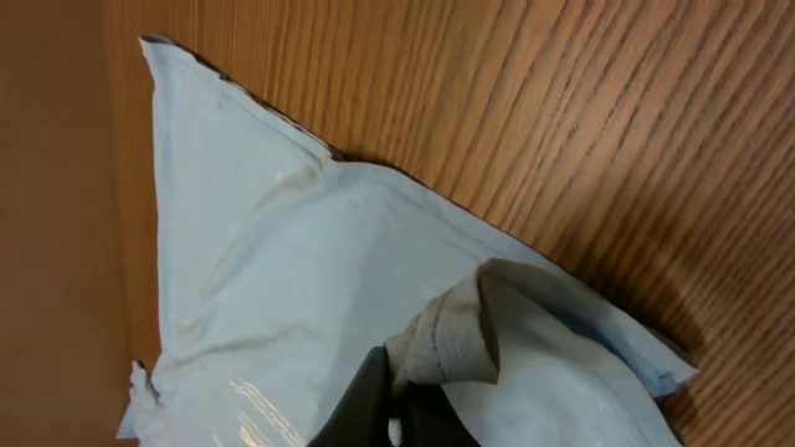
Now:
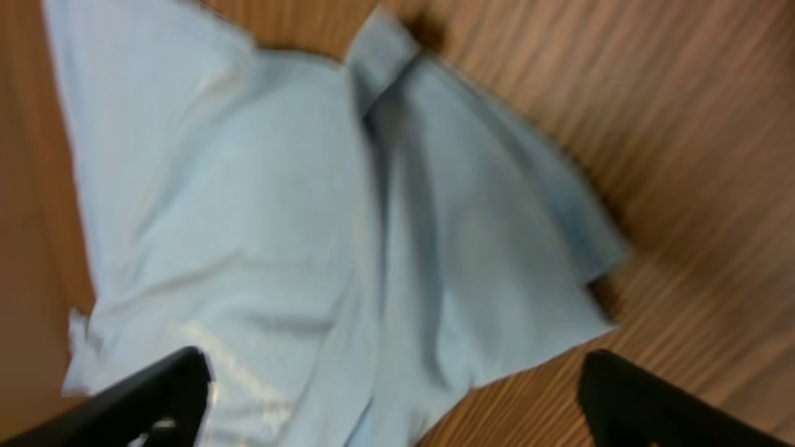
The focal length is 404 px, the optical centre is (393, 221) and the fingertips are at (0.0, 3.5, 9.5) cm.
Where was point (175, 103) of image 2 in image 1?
[253, 192]
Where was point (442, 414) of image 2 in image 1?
out of view
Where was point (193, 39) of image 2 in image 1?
[273, 141]
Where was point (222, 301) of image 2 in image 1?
[281, 366]
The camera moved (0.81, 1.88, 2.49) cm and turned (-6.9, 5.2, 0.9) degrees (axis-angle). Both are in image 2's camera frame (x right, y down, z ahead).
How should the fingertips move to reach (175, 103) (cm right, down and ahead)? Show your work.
Same point in image 1: (253, 192)
Lens distortion: small
Corrected for the turn = (253, 192) rotated by (6.9, -5.2, -0.9) degrees = (207, 143)
Parallax in y = 143 − 103 = 40 px
Pixels from centre = 143 − 221 = -78 px
Depth = (focal length × move down − pixels from centre × move ahead) ÷ parallax = (404 × 1.88 − (-78) × 2.49) ÷ 40 = (759.52 − (-194.22)) ÷ 40 = 953.74 ÷ 40 = 23.8 cm
Right of the camera ≈ -12.9 cm
Down from the camera ≈ -7.1 cm
From the fingertips = (right, down, depth) − fingertips = (-12.9, -7.1, 23.8) − (0.0, 3.5, 9.5) = (-12.9, -10.6, 14.3) cm
Is that point where the fingertips would close? no
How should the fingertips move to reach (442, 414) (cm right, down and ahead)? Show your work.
Same point in image 1: out of view, so can't triangulate
Depth ≈ 20.1 cm
Right of the camera = (x − centre x) × depth ÷ focal length = (442 − 393) × 20.1 ÷ 404 = 2.4 cm
Down from the camera = (y − centre y) × depth ÷ focal length = (414 − 221) × 20.1 ÷ 404 = 9.6 cm
From the fingertips = (right, down, depth) − fingertips = (2.4, 9.6, 20.1) − (0.0, 3.5, 9.5) = (2.4, 6.1, 10.6) cm
Is that point where the fingertips would close? no
